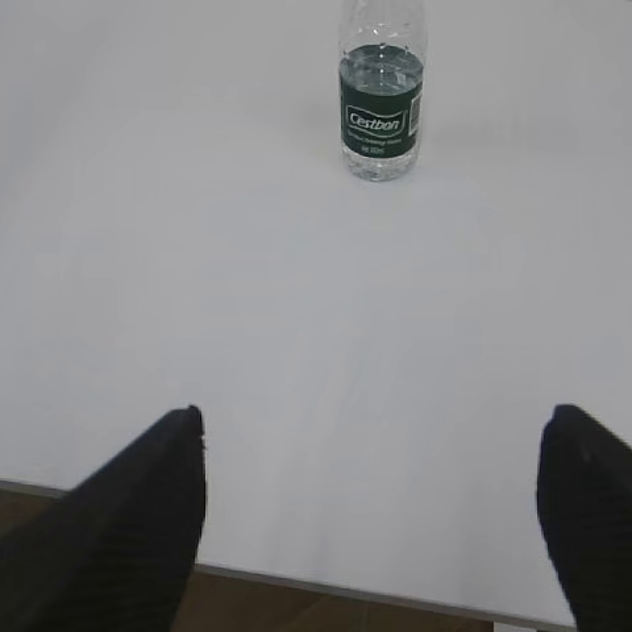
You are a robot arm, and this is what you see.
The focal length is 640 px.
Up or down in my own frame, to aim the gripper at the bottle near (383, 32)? You'd move up.
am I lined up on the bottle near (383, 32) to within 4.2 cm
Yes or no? No
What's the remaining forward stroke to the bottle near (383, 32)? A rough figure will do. 0.34 m more.
